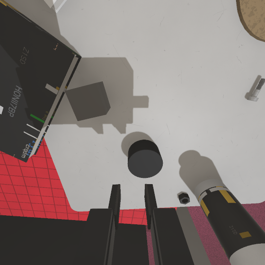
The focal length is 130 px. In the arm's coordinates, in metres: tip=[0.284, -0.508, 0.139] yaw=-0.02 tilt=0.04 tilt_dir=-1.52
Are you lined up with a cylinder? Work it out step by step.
Cylinder: at (144, 159)
Going straight down, the gripper lands at: (132, 160)
Offset right in the picture: about 0.015 m
Offset up in the picture: about 0.002 m
Picture right, in the arm's axes = (cos(yaw), sin(yaw)) = (cos(-0.02), sin(-0.02)) = (1.000, -0.020)
Picture up, in the arm's axes = (-sin(yaw), cos(yaw)) = (0.020, 1.000)
Move = offset right * picture right + offset up * picture up = 0.015 * (1.000, -0.020) + 0.002 * (0.020, 1.000) = (0.015, 0.002) m
Target = tip + move = (0.284, -0.508) + (0.015, 0.002) = (0.299, -0.506) m
Length of the move = sqrt(0.015^2 + 0.002^2) = 0.015 m
Lined up (within 0.02 m)? 0.015 < 0.02, so yes
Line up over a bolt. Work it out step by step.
Bolt: at (257, 91)
Going straight down, the gripper lands at: (132, 160)
Offset right in the picture: about 0.141 m
Offset up in the picture: about 0.081 m
Picture right, in the arm's axes = (cos(yaw), sin(yaw)) = (cos(-0.02), sin(-0.02)) = (1.000, -0.020)
Picture up, in the arm's axes = (-sin(yaw), cos(yaw)) = (0.020, 1.000)
Move = offset right * picture right + offset up * picture up = 0.141 * (1.000, -0.020) + 0.081 * (0.020, 1.000) = (0.143, 0.078) m
Target = tip + move = (0.284, -0.508) + (0.143, 0.078) = (0.427, -0.430) m
Length of the move = sqrt(0.143^2 + 0.078^2) = 0.163 m
Already lined up (within 0.02 m)? 0.163 >= 0.02, so no
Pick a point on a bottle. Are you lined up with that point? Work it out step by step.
Bottle: at (231, 224)
Going straight down, the gripper lands at: (132, 160)
Offset right in the picture: about 0.115 m
Offset up in the picture: about -0.061 m
Picture right, in the arm's axes = (cos(yaw), sin(yaw)) = (cos(-0.02), sin(-0.02)) = (1.000, -0.020)
Picture up, in the arm's axes = (-sin(yaw), cos(yaw)) = (0.020, 1.000)
Move = offset right * picture right + offset up * picture up = 0.115 * (1.000, -0.020) + (-0.061) * (0.020, 1.000) = (0.114, -0.063) m
Target = tip + move = (0.284, -0.508) + (0.114, -0.063) = (0.398, -0.571) m
Length of the move = sqrt(0.114^2 + (-0.063)^2) = 0.130 m
Lined up (within 0.02 m)? 0.130 >= 0.02, so no
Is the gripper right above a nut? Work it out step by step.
Nut: at (185, 200)
Going straight down, the gripper lands at: (132, 160)
Offset right in the picture: about 0.091 m
Offset up in the picture: about -0.100 m
Picture right, in the arm's axes = (cos(yaw), sin(yaw)) = (cos(-0.02), sin(-0.02)) = (1.000, -0.020)
Picture up, in the arm's axes = (-sin(yaw), cos(yaw)) = (0.020, 1.000)
Move = offset right * picture right + offset up * picture up = 0.091 * (1.000, -0.020) + (-0.100) * (0.020, 1.000) = (0.089, -0.102) m
Target = tip + move = (0.284, -0.508) + (0.089, -0.102) = (0.373, -0.610) m
Length of the move = sqrt(0.089^2 + (-0.102)^2) = 0.135 m
Lined up (within 0.02 m)? 0.135 >= 0.02, so no
